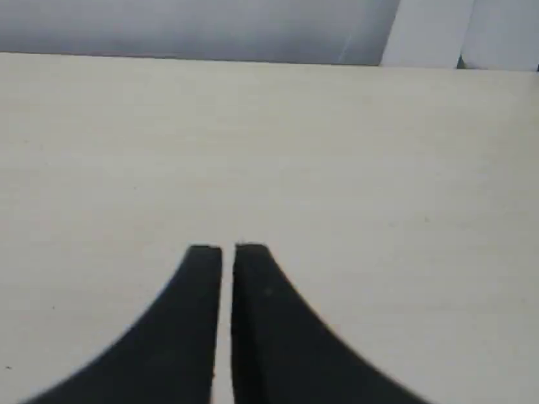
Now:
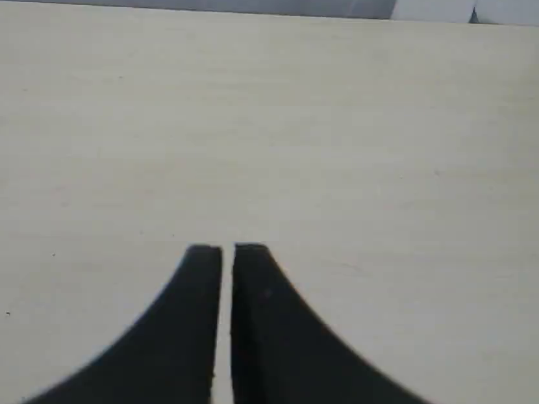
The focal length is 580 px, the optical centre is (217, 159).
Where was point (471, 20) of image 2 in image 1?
[459, 65]
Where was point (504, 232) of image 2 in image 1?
[495, 281]
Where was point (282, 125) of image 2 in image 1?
[277, 174]
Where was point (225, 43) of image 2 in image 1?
[221, 91]
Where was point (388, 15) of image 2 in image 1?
[378, 61]
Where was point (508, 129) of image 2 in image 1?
[497, 175]
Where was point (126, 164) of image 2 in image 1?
[125, 215]
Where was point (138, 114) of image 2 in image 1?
[137, 165]
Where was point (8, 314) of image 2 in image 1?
[10, 371]
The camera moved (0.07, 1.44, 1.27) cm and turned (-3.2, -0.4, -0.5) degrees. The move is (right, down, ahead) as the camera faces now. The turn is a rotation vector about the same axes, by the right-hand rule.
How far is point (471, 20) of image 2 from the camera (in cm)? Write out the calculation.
Match in image 1: (459, 65)
Lens distortion: small
Without the rotation = (459, 65) rotated by (3.2, 0.4, 0.5) degrees = (467, 33)
Shift in y = 33 − 20 = 13 px
Pixels from centre = 33 − 159 = -126 px
Depth = (focal length × move down − pixels from centre × move ahead) / shift = (580 × 1.44 − (-126) × 1.27) / 13 = (835.2 − (-160.02)) / 13 = 995.22 / 13 = 76.6 cm
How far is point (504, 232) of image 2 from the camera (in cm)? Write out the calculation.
Match in image 1: (495, 281)
Lens distortion: small
Without the rotation = (495, 281) rotated by (3.2, 0.4, 0.5) degrees = (496, 250)
Shift in y = 250 − 232 = 18 px
Pixels from centre = 250 − 159 = 91 px
Depth = (focal length × move down − pixels from centre × move ahead) / shift = (580 × 1.44 − 91 × 1.27) / 18 = (835.2 − 115.57) / 18 = 719.63 / 18 = 40.0 cm
